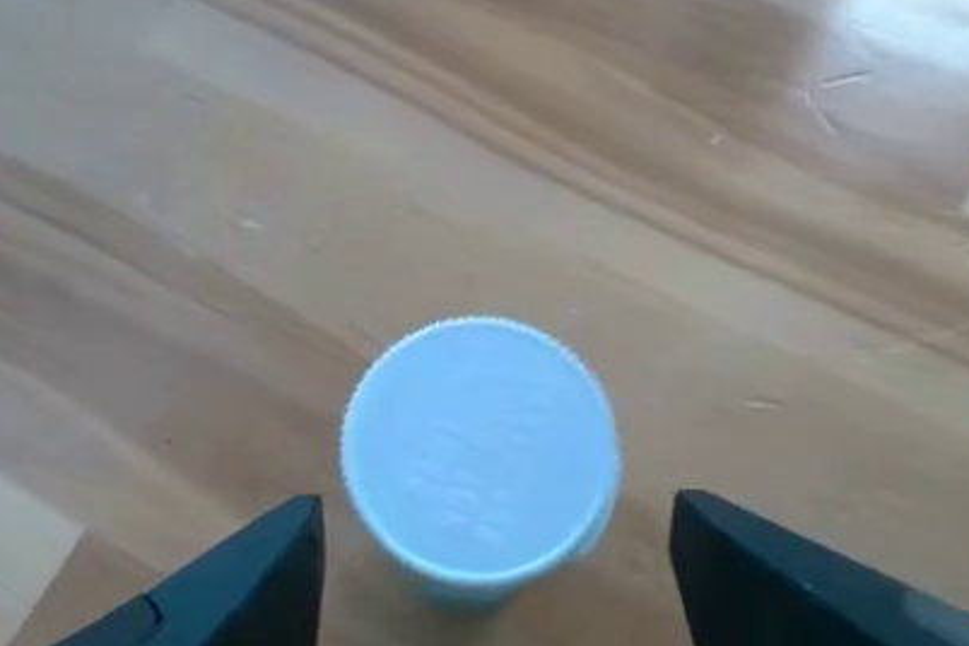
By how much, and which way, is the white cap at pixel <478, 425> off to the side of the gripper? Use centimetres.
left: 0.7 cm
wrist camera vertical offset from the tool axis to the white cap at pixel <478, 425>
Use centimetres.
up: 2.7 cm
